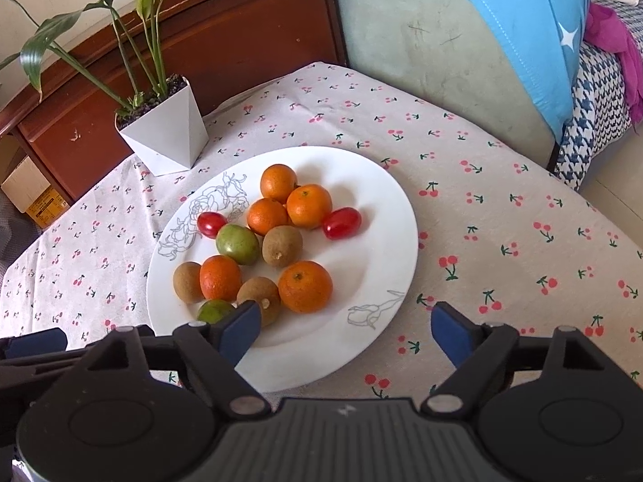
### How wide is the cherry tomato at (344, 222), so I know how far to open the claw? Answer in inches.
Roughly 1.0 inches.

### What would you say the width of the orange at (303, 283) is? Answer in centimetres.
3.1 centimetres wide.

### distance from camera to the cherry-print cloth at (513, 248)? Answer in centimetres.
Roughly 20.5 centimetres from the viewpoint.

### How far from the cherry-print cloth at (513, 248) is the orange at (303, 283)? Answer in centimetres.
Straight line: 13.8 centimetres.

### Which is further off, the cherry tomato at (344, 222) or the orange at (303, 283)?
It's the cherry tomato.

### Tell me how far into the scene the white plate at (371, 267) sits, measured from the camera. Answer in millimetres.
About 208 millimetres.

